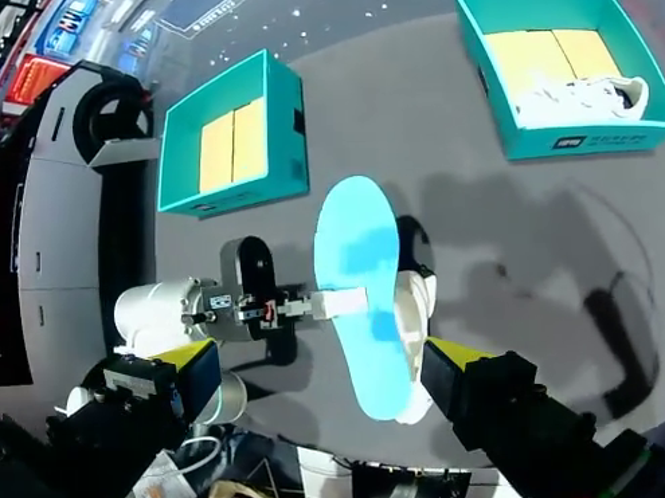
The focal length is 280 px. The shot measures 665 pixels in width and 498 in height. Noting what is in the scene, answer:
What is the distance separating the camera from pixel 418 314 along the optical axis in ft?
1.32

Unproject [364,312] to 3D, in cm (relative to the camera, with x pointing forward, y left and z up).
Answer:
(26.5, -3.1, -6.0)

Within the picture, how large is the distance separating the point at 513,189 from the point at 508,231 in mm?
73

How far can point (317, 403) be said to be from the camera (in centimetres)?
57.2

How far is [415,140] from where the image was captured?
1.604ft

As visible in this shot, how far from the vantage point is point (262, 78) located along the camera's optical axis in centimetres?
56.7

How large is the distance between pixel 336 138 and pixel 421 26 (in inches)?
13.36

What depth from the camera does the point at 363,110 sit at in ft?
1.75

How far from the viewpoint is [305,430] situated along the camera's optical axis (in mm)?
584

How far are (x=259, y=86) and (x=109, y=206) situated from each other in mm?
2329

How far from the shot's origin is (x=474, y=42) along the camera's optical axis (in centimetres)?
34.9

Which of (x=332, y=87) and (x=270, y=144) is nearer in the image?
(x=270, y=144)

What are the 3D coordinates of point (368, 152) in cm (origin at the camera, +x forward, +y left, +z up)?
(53.1, -7.2, 18.8)

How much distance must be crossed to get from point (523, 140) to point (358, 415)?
1.932 ft

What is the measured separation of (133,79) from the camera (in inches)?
84.80

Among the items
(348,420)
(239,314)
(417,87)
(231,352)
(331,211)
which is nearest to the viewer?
(239,314)

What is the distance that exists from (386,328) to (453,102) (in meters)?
0.44

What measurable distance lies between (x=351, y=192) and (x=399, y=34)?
1.558 ft

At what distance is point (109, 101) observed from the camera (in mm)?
1887

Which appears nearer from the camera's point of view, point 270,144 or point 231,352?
point 270,144

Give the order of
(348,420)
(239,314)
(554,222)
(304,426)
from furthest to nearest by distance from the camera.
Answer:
(304,426) > (348,420) > (554,222) > (239,314)

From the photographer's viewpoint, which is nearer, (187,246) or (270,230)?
(270,230)

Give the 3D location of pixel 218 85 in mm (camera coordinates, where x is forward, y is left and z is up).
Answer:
(572, 275, 399)
